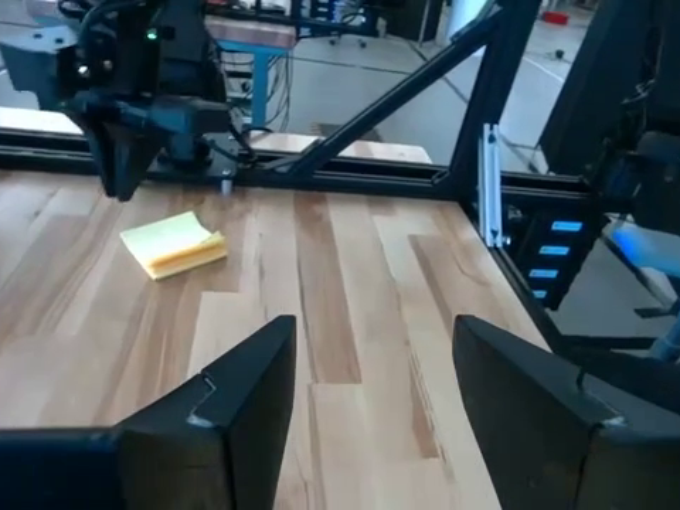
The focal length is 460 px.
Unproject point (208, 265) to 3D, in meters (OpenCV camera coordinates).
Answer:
(-0.129, 0.011, 0.454)

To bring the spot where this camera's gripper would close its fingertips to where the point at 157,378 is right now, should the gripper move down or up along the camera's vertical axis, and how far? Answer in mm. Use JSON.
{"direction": "down", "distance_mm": 72}

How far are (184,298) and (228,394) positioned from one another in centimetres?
36.7

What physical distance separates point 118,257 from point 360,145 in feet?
1.389

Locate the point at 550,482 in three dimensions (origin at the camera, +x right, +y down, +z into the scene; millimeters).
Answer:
(32, 34, 68)

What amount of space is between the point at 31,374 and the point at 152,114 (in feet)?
0.701

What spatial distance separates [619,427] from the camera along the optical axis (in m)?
0.058

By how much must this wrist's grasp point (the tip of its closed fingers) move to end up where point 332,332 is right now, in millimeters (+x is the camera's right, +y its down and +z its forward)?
(-17, 48, 294)

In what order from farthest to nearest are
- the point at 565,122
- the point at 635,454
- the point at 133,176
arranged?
1. the point at 565,122
2. the point at 133,176
3. the point at 635,454

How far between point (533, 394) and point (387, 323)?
1.155 feet

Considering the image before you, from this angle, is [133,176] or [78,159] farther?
[78,159]

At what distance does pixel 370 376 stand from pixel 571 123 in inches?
114.93

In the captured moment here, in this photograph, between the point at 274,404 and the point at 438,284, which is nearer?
the point at 274,404

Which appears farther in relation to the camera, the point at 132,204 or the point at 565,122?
the point at 565,122

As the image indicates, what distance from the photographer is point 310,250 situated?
0.501 meters

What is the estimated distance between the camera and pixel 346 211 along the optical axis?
22.79 inches

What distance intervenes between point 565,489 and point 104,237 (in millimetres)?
490

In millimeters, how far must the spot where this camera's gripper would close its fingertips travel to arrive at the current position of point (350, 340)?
294

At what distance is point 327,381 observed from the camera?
0.359 metres

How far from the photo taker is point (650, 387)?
0.627 metres

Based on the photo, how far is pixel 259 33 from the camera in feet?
4.656

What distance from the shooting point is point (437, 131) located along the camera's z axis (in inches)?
126.87

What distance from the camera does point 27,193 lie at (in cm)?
51.3

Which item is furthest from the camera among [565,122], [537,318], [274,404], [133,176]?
[565,122]

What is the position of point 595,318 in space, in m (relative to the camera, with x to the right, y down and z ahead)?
(1.068, 0.263, 1.899)

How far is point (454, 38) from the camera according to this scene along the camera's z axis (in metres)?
0.528

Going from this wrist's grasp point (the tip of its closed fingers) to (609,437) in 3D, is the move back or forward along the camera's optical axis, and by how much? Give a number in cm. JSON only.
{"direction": "back", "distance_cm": 5.3}
